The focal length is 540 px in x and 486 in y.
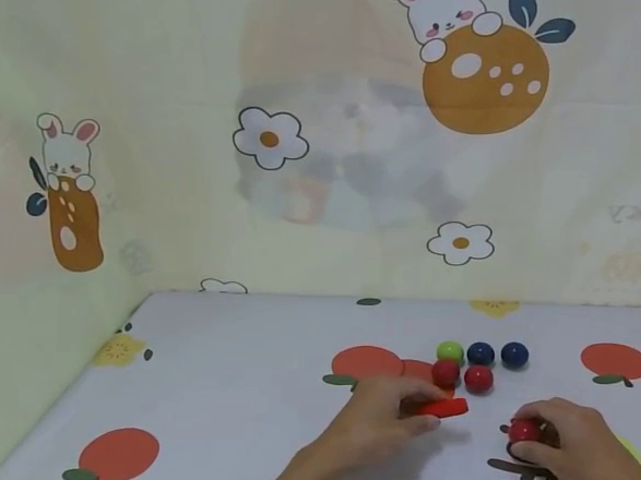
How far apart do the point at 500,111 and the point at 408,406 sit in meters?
0.366

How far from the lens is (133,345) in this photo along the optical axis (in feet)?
2.542

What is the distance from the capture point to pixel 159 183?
0.750m

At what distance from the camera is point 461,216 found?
68.3cm

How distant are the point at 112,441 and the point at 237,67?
1.567 ft

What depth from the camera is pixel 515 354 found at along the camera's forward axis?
0.650 metres

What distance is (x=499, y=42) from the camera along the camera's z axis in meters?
0.521

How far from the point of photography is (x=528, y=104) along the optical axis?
0.555m

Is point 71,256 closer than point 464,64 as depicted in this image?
No

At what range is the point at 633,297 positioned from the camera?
2.379 ft

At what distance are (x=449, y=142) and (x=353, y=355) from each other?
0.325 metres

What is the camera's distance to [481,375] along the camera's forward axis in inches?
24.06

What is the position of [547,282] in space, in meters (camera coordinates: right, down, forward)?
(0.325, 0.067, 0.729)

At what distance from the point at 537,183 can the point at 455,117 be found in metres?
0.141

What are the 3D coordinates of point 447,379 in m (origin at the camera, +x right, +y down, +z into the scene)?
(0.155, 0.188, 0.636)

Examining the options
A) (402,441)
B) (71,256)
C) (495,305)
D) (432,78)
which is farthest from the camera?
(495,305)

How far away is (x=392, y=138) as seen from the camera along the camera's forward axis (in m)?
0.626

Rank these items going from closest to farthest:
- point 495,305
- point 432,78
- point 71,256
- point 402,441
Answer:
point 402,441, point 432,78, point 71,256, point 495,305

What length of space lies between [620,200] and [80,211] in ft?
2.207

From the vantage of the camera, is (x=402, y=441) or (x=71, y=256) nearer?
(x=402, y=441)

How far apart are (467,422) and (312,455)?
0.204 metres

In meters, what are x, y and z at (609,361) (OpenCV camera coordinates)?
(0.364, 0.171, 0.632)
